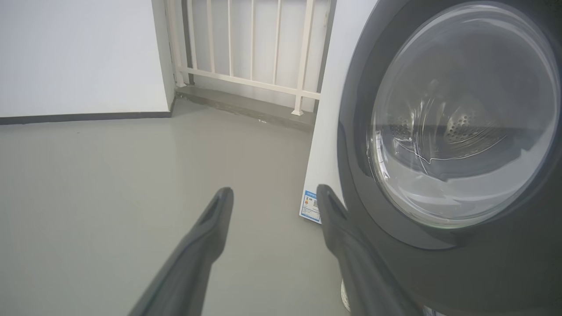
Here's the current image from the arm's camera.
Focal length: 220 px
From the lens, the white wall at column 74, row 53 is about 1.08 m away.
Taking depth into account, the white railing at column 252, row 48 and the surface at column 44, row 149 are 1.20 m apart.
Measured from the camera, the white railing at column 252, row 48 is 1.25 m away.
